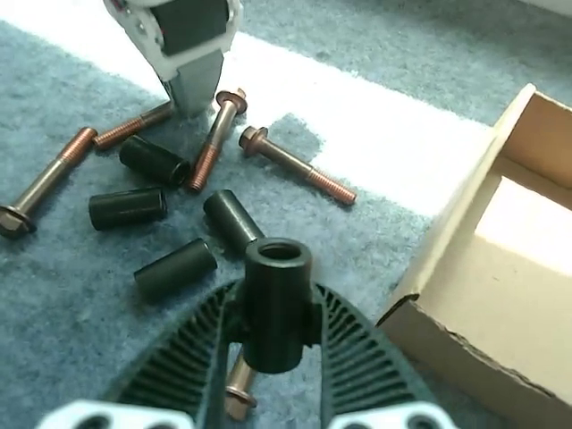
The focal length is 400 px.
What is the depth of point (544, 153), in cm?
24.0
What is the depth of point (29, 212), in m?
0.196
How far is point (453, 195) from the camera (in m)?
0.220
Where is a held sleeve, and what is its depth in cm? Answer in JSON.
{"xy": [279, 269], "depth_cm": 10.7}
